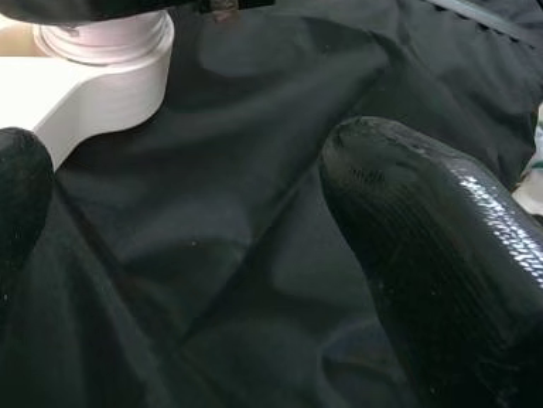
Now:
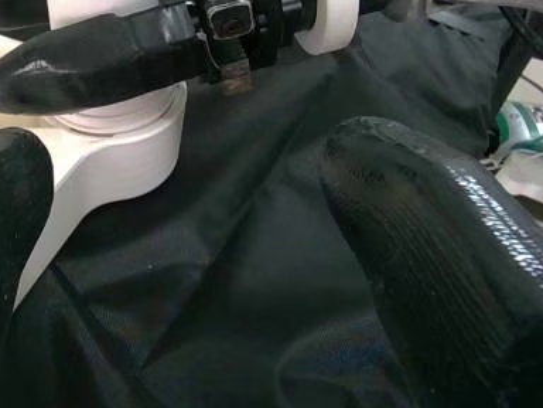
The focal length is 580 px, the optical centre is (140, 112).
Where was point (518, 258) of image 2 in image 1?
on the gripper
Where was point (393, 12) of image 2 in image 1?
moved
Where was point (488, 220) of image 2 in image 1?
on the gripper
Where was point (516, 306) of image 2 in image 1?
on the gripper
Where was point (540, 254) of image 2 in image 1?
on the gripper
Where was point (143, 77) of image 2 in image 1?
moved
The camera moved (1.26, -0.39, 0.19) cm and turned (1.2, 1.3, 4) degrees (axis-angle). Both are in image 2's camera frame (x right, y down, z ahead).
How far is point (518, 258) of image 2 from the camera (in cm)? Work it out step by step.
Match in image 1: it moves with the camera, so can't triangulate
Depth ≈ 6.0 cm
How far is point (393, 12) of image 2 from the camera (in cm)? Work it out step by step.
Match in image 1: it moved, so can't triangulate
Depth ≈ 18.0 cm
